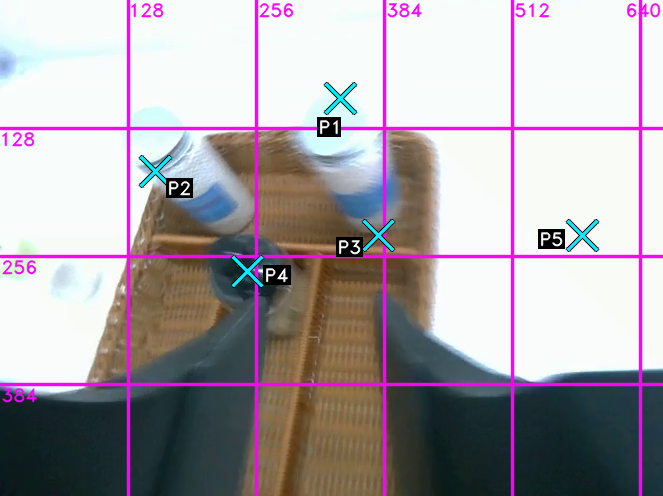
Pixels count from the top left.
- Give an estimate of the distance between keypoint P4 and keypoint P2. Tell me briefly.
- Estimated: 11.4 centimeters.
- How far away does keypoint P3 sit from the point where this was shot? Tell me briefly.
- Somewhere near 40.8 centimeters.
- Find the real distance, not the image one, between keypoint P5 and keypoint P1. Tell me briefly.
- That's roughly 26.0 centimeters.
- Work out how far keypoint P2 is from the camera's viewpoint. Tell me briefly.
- Approximately 31.6 centimeters.
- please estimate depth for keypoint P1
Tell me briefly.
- Approximately 28.6 centimeters.
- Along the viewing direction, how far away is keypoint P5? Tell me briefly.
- The depth is 37.4 centimeters.
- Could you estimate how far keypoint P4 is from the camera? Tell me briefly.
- Its depth is about 28.6 centimeters.
